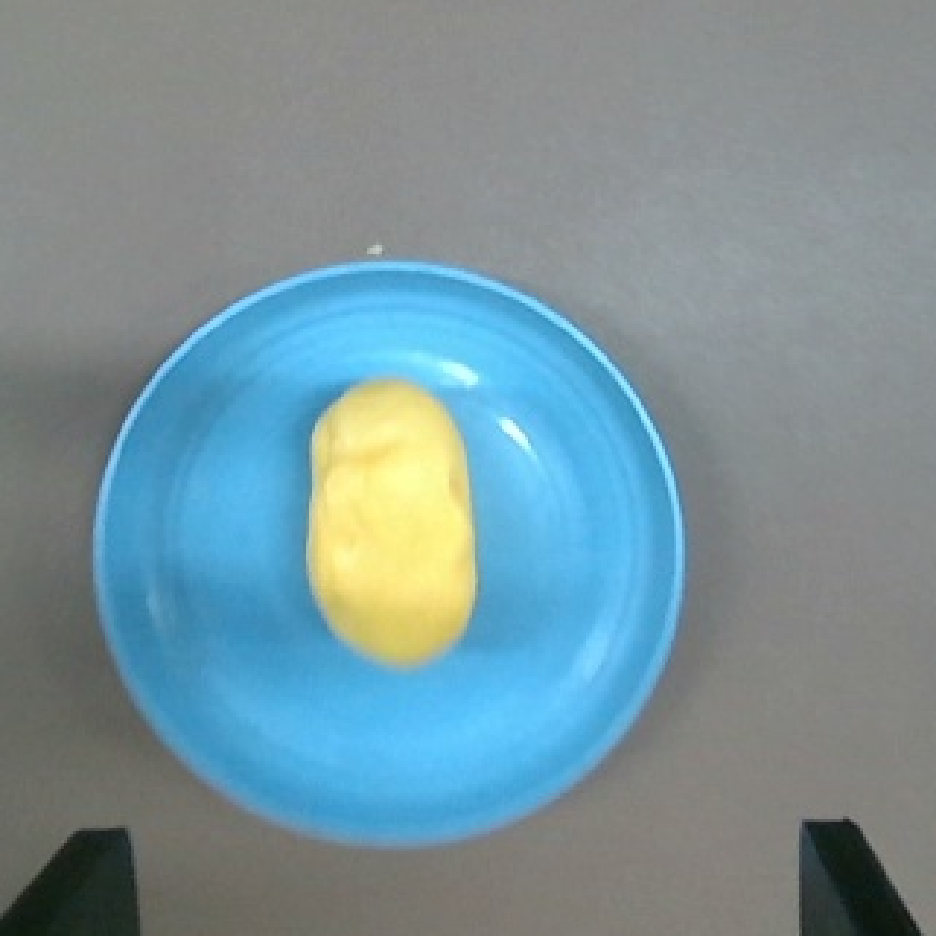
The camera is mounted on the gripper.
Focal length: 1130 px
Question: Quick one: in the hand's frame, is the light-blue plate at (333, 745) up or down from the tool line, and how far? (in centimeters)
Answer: The gripper should go 7.6 centimeters down.

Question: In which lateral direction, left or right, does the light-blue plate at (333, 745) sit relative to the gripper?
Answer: Left!

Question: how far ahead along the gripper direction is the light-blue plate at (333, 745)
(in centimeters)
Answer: Looks like 22.7 centimeters.

